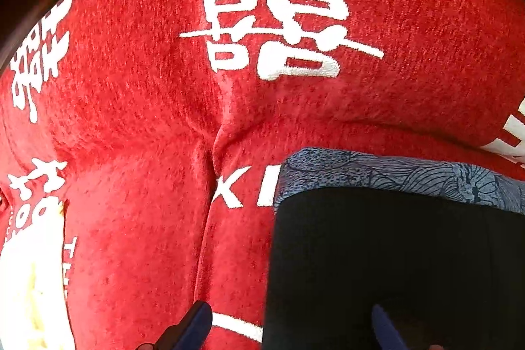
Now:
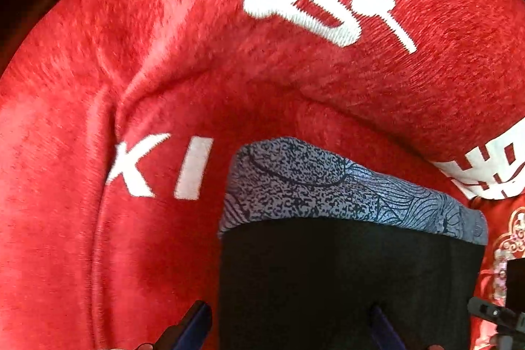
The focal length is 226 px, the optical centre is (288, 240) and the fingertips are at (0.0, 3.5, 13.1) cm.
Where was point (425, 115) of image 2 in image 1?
[434, 101]
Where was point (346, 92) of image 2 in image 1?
[364, 107]
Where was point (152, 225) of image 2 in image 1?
[242, 225]
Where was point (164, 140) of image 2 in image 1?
[247, 170]
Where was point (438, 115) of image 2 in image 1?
[446, 97]
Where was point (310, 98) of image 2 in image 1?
[346, 120]
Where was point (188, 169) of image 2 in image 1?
[265, 187]
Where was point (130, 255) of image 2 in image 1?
[226, 244]
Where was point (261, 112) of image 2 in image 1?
[313, 140]
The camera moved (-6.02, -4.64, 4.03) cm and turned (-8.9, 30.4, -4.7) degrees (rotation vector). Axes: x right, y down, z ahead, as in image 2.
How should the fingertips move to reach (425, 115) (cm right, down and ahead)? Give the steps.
In image 1: (434, 101)
Lens distortion: too large to triangulate
Estimated depth ≈ 16.5 cm
Right of the camera ≈ 13.4 cm
Down from the camera ≈ -12.3 cm
From the fingertips = (right, down, depth) - fingertips = (13.4, -12.3, 16.5) - (0.0, 3.5, 13.1) = (13.4, -15.8, 3.4) cm
Would closing now pinch that exact spot? no
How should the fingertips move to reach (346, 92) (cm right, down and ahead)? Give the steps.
In image 1: (364, 107)
Lens distortion: too large to triangulate
Estimated depth ≈ 15.3 cm
Right of the camera ≈ 4.9 cm
Down from the camera ≈ -12.3 cm
From the fingertips = (right, down, depth) - fingertips = (4.9, -12.3, 15.3) - (0.0, 3.5, 13.1) = (4.9, -15.8, 2.2) cm
Would closing now pinch that exact spot? no
